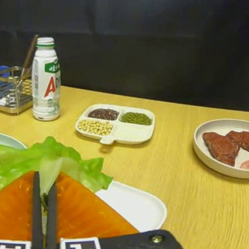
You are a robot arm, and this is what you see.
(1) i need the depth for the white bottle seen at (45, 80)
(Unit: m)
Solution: around 0.499 m
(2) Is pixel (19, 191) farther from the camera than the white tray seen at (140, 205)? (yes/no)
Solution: no
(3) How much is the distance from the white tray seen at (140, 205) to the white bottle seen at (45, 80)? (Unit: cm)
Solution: around 34.4 cm
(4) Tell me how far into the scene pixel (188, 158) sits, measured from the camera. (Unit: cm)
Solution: around 45.2 cm
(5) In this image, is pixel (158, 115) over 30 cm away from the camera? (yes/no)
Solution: yes
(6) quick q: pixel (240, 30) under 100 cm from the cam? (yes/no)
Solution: yes
